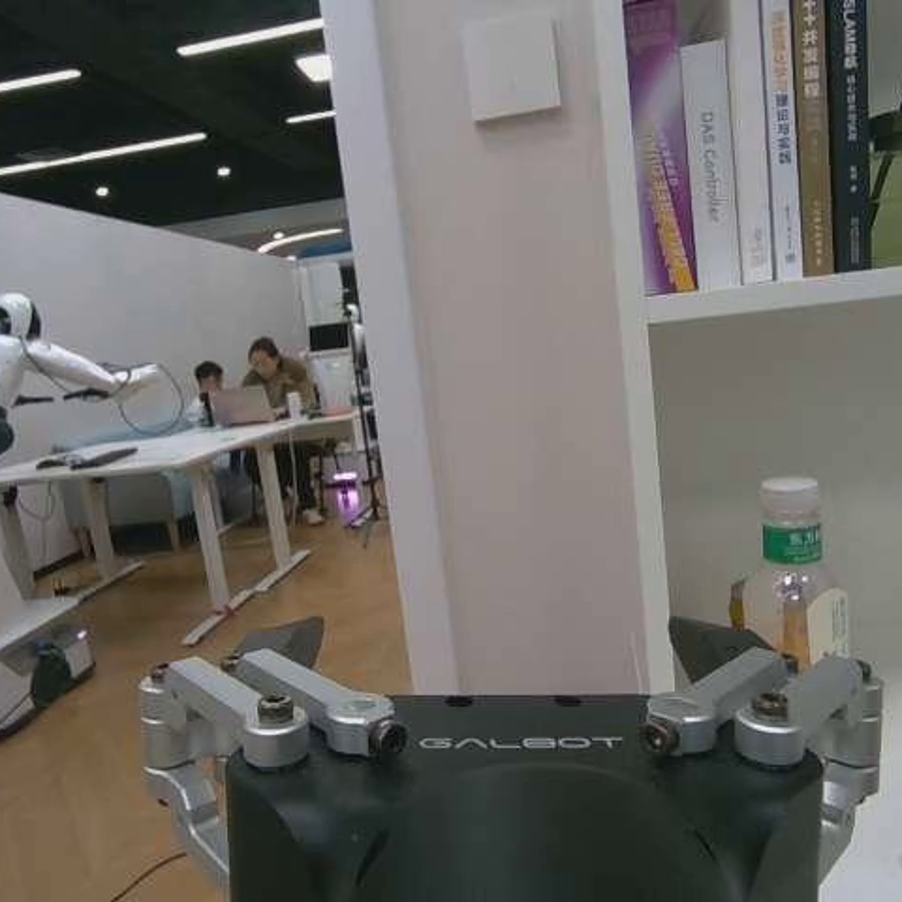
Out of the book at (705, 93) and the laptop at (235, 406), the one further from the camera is the laptop.
